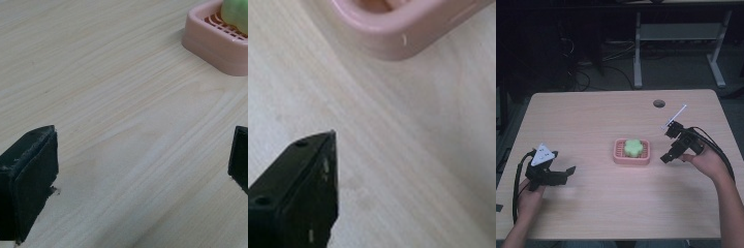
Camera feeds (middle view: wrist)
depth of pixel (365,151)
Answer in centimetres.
17.2 cm
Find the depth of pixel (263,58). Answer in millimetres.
185 mm
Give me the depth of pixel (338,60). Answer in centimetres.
17.7 cm
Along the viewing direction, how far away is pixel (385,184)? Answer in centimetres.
16.9 cm
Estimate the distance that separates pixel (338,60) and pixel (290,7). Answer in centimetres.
3.4 cm
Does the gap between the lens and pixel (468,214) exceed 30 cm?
No
